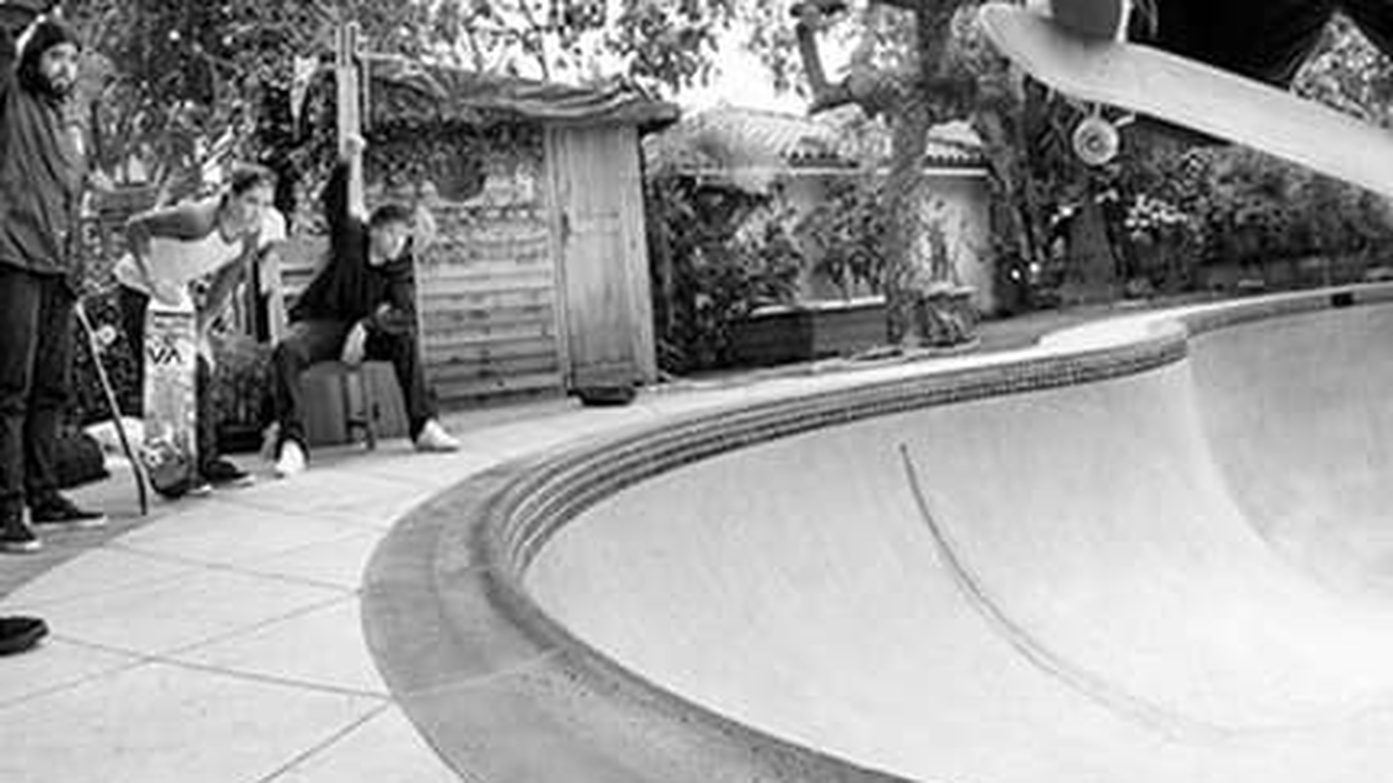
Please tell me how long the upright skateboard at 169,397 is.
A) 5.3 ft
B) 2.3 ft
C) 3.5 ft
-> B
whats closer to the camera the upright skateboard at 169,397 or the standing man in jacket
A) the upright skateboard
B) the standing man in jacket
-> B
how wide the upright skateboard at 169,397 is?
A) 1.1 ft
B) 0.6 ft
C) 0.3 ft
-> B
